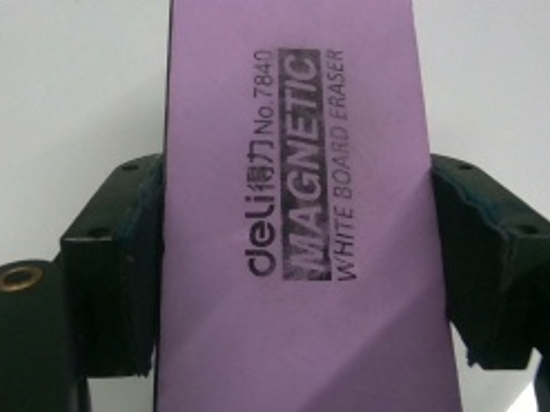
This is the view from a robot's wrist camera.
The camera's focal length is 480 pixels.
shallower of the spot at 208,18 and the spot at 544,268:
The spot at 544,268
the spot at 531,395 depth:
0.14 metres
viewer distance to the spot at 116,181:
0.09 metres
closer to viewer the spot at 92,163 vs the spot at 306,279:
The spot at 306,279
the spot at 417,384 camera distance:
0.09 metres
the spot at 417,384 ↔ the spot at 208,18 distance:
0.08 metres
